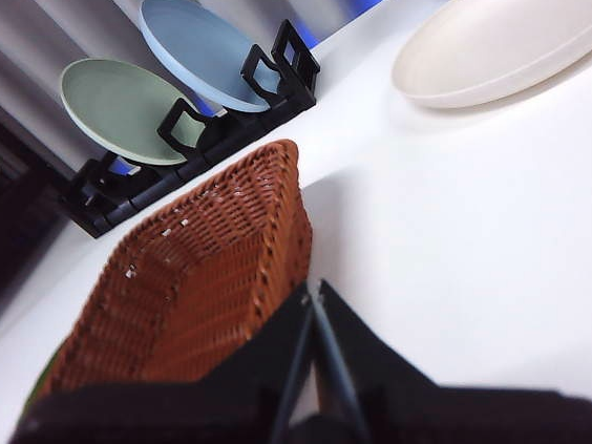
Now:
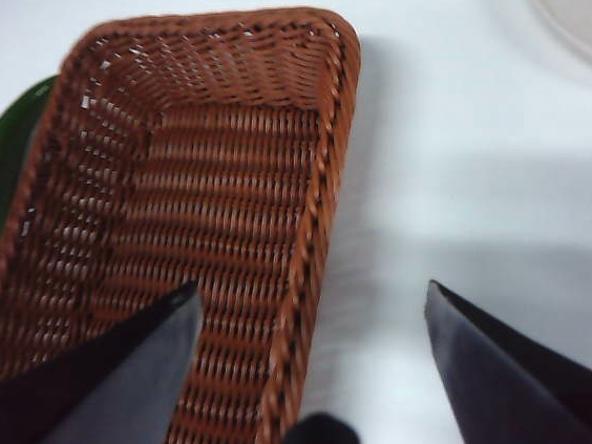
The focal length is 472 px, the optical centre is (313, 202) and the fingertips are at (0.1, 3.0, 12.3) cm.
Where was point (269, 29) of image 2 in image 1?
[243, 168]
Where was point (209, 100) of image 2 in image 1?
[219, 250]
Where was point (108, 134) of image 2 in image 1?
[144, 293]
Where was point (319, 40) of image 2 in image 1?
[274, 157]
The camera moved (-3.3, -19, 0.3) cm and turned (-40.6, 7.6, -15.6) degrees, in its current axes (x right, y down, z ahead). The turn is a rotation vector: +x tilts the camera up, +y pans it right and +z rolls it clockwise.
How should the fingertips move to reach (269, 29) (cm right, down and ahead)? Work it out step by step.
Same point in image 1: (243, 168)
Lens distortion: small
Corrected for the turn = (243, 168) rotated by (40.6, -7.6, 15.6) degrees = (209, -314)
Shift in y = -314 - 29 = -343 px
Pixels from centre = -314 - 202 = -516 px
Depth = (focal length * move down - pixels from centre * move ahead) / shift = (472 * (-19) - (-516) * 0.3) / (-343) = (-8968 - (-154.8)) / (-343) = -8813.2 / (-343) = 25.7 cm
Right of the camera = (x - centre x) * depth / focal length = (269 - 313) * 25.7 / 472 = -2.4 cm
Down from the camera = (y - centre y) * depth / focal length = (29 - 202) * 25.7 / 472 = -9.4 cm
From the fingertips = (right, down, depth) - fingertips = (-2.4, -9.4, 25.7) - (0.1, 3.0, 12.3) = (-2.5, -12.4, 13.4) cm
Between the fingers? no
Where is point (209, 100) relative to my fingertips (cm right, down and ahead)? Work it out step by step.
Same point in image 1: (219, 250)
Lens distortion: small
Corrected for the turn = (219, 250) rotated by (40.6, -7.6, 15.6) degrees = (162, -179)
Shift in y = -179 - 100 = -279 px
Pixels from centre = -179 - 202 = -381 px
Depth = (focal length * move down - pixels from centre * move ahead) / shift = (472 * (-19) - (-381) * 0.3) / (-279) = (-8968 - (-114.3)) / (-279) = -8853.7 / (-279) = 31.7 cm
Right of the camera = (x - centre x) * depth / focal length = (209 - 313) * 31.7 / 472 = -7.0 cm
Down from the camera = (y - centre y) * depth / focal length = (100 - 202) * 31.7 / 472 = -6.9 cm
From the fingertips = (right, down, depth) - fingertips = (-7.0, -6.9, 31.7) - (0.1, 3.0, 12.3) = (-7.1, -9.9, 19.4) cm
Between the fingers? no
